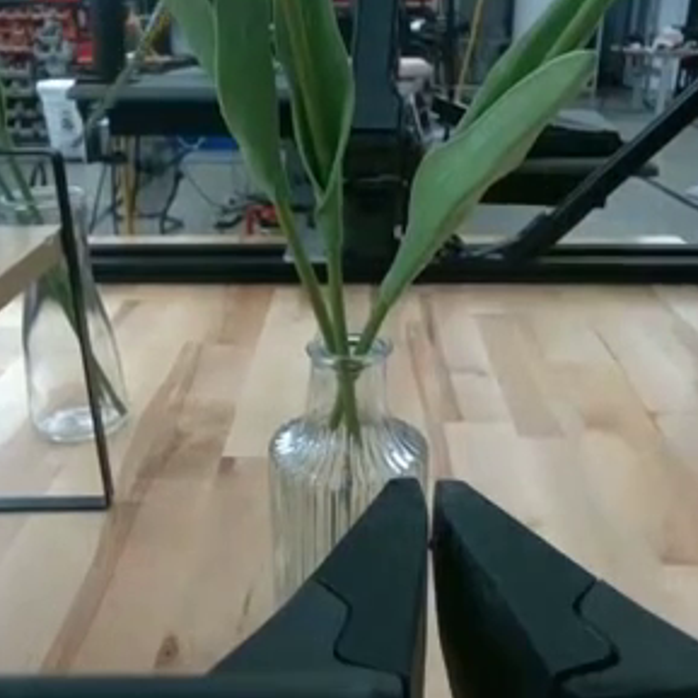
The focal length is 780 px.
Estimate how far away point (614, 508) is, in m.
0.39
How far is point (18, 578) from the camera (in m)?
0.34
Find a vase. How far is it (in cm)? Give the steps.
Pixel: (334, 455)
Edge pixels: (269, 473), (425, 466)
Size in the image = √((425 − 269)² + (473 − 466)²) = 156 px
Actual size ≈ 5.4 cm
Depth = focal length × actual size / size in the image = 780 × 5.4 / 156 = 27.0 cm
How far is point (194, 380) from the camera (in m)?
0.52
